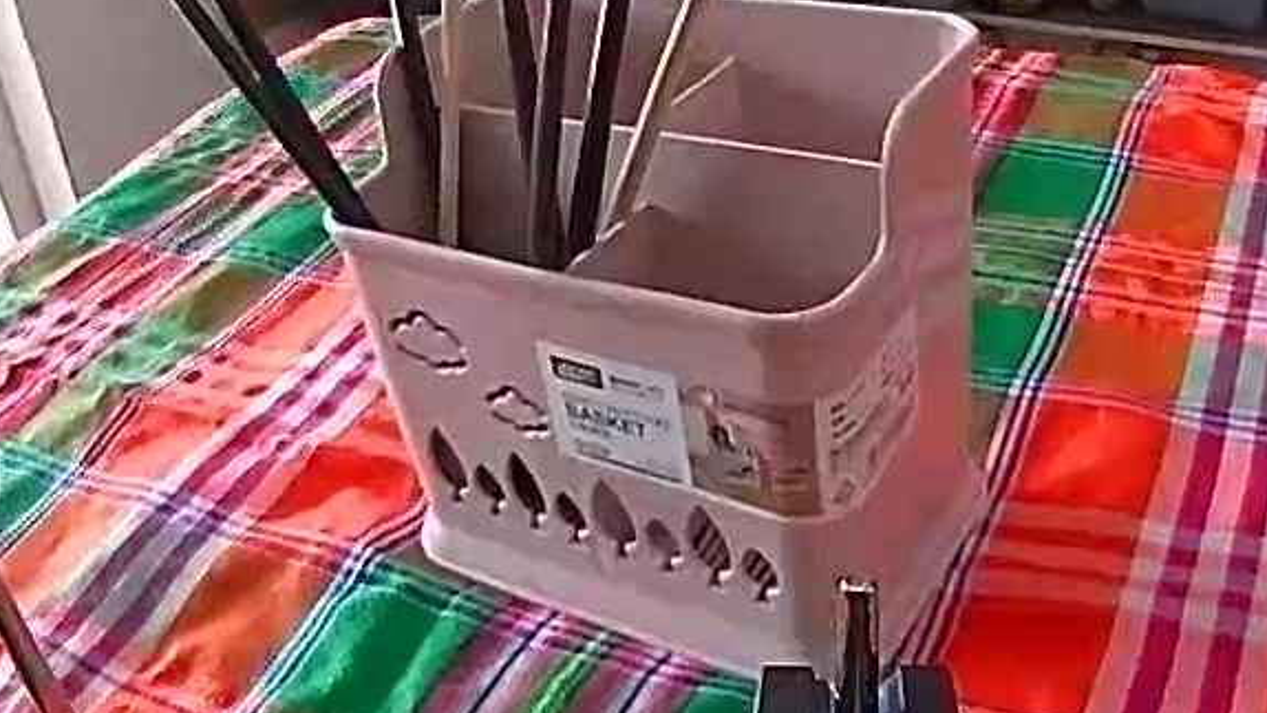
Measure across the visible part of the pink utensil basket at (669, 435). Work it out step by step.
Physical size ≈ 15.4 cm
Opposite edges: (373, 336), (969, 327)
Size in the image = √((969 - 373)² + (336 - 327)²) = 596 px
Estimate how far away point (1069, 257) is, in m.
0.49
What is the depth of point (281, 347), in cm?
47.4
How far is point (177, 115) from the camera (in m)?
1.52
